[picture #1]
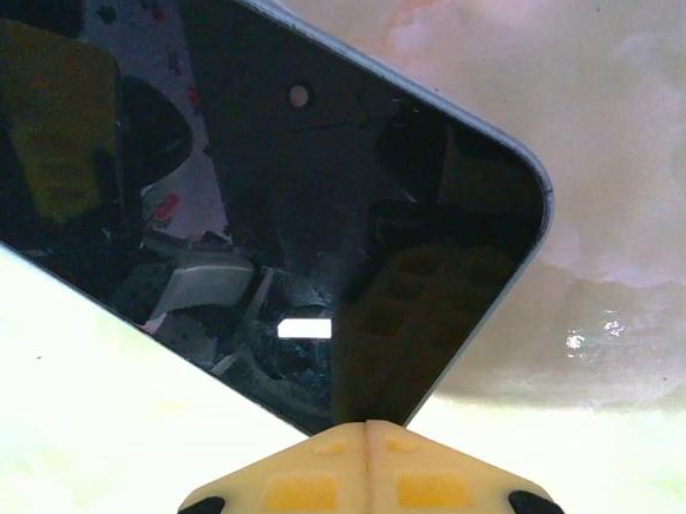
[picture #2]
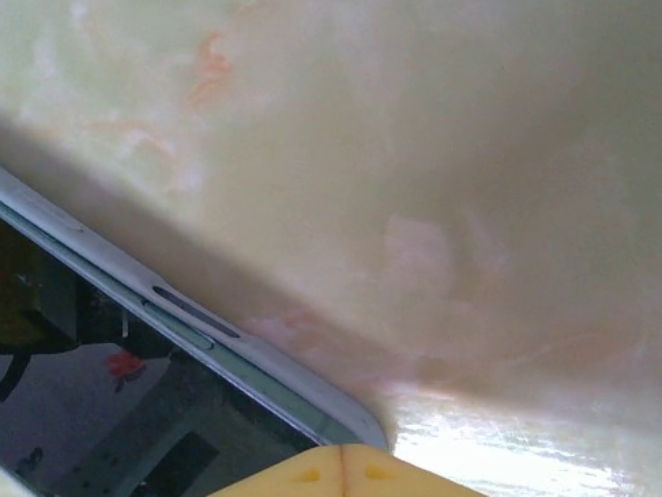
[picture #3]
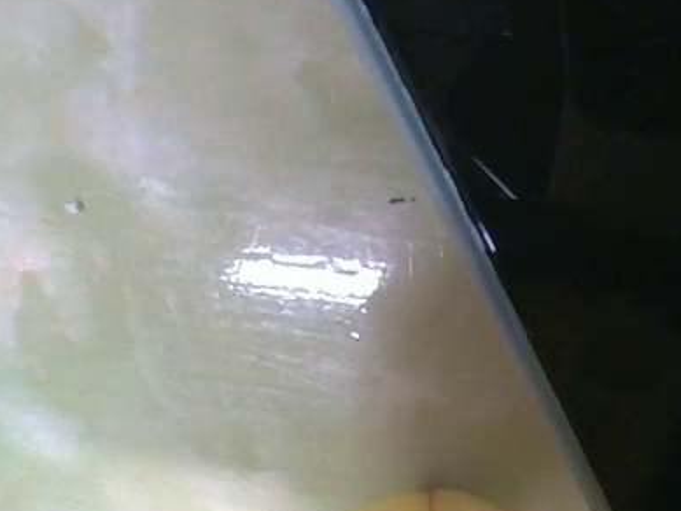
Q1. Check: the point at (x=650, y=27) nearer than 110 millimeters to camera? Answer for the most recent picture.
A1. Yes

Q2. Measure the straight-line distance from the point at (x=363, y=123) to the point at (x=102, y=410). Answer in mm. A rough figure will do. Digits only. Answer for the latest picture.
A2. 61

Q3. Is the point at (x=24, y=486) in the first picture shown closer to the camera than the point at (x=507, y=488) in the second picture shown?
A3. No

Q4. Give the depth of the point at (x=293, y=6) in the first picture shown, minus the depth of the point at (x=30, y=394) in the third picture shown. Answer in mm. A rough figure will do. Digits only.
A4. -23

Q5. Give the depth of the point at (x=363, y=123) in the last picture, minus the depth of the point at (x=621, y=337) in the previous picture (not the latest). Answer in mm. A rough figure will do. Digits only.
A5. -21

